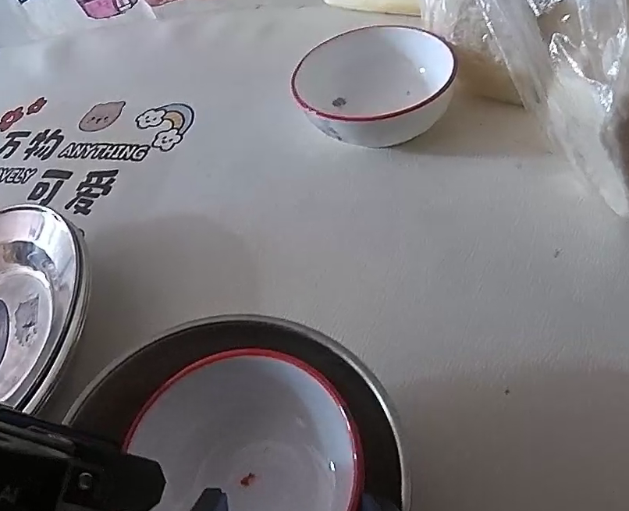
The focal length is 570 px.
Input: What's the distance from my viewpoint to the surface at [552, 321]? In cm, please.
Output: It's about 22.6 centimetres away.
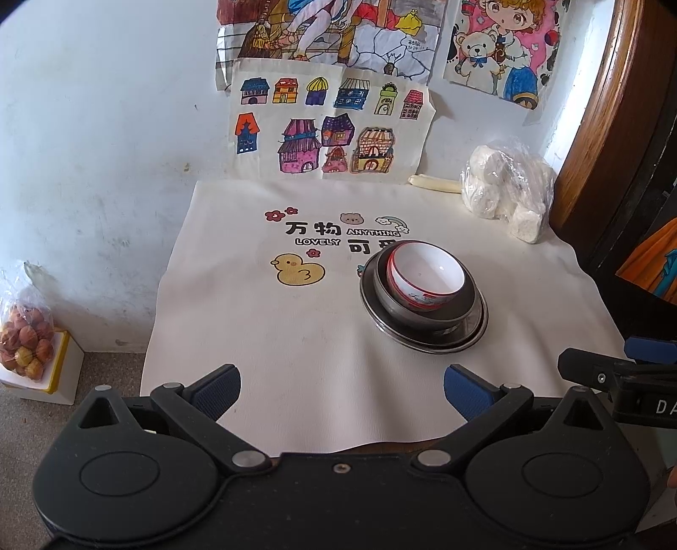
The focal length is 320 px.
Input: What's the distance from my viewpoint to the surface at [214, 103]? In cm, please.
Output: It's about 44.3 centimetres away.
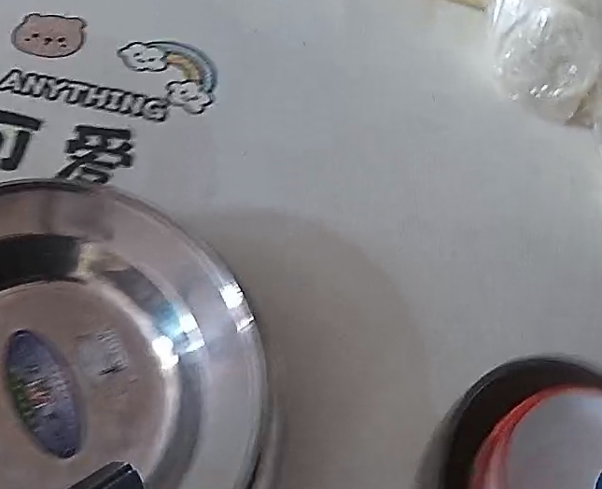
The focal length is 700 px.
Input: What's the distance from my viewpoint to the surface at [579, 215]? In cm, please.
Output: It's about 37.3 centimetres away.
